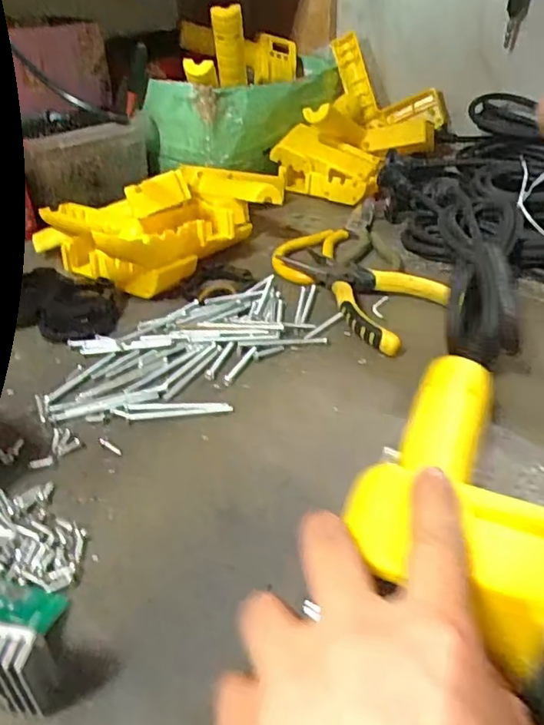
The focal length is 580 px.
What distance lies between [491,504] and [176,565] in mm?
135

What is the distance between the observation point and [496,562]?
0.653 feet

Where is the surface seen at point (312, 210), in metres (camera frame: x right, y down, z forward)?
(0.043, -0.163, 0.623)

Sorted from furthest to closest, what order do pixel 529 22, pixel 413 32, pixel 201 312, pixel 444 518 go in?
1. pixel 413 32
2. pixel 529 22
3. pixel 201 312
4. pixel 444 518

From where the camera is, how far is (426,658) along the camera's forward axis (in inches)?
5.59

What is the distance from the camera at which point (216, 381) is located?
36.9 cm

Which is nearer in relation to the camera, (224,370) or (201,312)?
(224,370)

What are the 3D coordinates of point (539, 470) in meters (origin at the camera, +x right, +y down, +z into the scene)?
(0.138, 0.056, 0.298)

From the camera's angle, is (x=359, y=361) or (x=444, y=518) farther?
(x=359, y=361)

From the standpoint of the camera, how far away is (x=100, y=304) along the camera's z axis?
44.2 cm

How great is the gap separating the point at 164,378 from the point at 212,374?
3.0 cm

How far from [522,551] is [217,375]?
21.7 centimetres

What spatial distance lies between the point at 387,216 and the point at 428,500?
1.460 ft

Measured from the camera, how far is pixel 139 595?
0.800 ft

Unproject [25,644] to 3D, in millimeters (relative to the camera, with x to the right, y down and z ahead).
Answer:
(-78, 89, 183)

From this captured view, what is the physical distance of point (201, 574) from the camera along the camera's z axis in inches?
9.93

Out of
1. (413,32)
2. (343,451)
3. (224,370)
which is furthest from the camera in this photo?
(413,32)

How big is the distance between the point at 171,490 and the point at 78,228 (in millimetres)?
305

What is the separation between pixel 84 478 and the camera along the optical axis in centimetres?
30.1

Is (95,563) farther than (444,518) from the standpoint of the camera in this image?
Yes

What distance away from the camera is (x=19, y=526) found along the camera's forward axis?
27.1 centimetres

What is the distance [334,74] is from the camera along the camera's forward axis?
0.723 meters

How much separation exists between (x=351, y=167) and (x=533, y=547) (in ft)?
1.711
